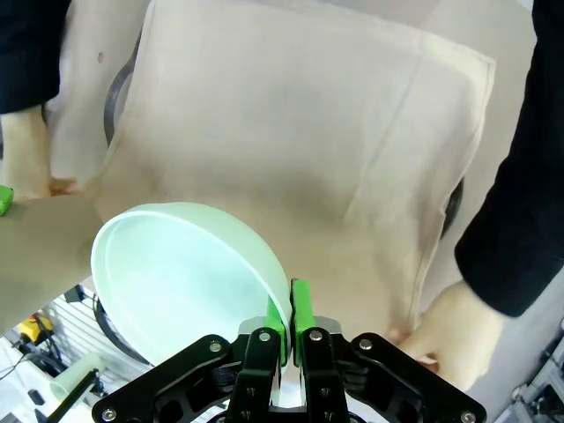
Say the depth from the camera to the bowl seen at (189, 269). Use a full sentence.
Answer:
Along the camera's viewing axis, the bowl seen at (189, 269) is 15.6cm out.
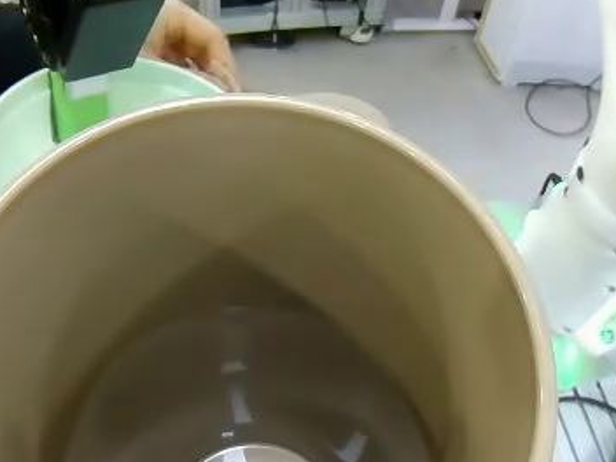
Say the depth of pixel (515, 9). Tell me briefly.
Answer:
Along the camera's viewing axis, pixel (515, 9) is 191.0cm out.
